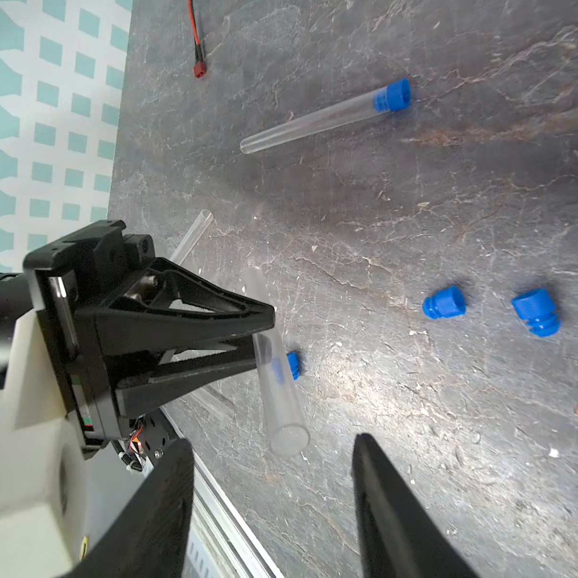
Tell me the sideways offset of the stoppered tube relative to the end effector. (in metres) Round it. 0.04 right
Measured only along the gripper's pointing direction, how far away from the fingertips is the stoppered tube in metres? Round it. 0.23
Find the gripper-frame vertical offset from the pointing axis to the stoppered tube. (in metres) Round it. 0.08 up
